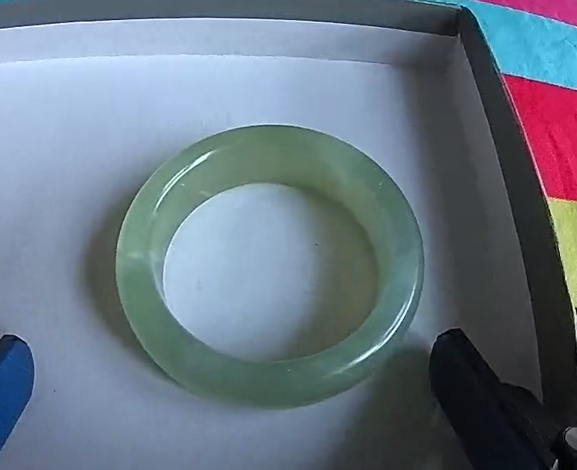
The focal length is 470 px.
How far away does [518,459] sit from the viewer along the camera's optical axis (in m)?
0.072

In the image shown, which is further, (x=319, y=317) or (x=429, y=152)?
(x=429, y=152)

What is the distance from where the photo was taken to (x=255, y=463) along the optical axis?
0.104 m

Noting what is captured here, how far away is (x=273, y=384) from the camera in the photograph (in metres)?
0.103

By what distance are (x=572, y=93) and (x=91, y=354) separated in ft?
0.735

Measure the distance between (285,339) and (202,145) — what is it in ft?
0.191

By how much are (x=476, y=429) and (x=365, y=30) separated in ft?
0.459

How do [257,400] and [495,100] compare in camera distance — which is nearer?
[257,400]

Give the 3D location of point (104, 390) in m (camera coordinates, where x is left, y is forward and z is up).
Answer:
(0.046, 0.111, -0.040)

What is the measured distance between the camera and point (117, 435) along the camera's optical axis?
105mm

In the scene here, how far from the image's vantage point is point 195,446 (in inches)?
4.15

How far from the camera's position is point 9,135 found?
0.151 metres

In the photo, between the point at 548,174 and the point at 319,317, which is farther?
the point at 548,174

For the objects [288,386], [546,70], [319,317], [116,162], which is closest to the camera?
[288,386]

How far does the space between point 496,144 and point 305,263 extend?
0.236ft

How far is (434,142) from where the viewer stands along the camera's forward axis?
157mm

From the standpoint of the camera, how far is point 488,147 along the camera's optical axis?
144 mm

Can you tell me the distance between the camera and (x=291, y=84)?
16.7 cm

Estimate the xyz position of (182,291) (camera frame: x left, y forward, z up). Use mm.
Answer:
(28, 126, -15)

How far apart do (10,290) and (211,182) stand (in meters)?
0.069

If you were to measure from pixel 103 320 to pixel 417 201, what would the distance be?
9.9cm

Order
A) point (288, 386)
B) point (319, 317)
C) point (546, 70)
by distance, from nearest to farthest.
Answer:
point (288, 386)
point (319, 317)
point (546, 70)

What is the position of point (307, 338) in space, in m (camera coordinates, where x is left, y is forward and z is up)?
(-0.005, 0.121, -0.027)
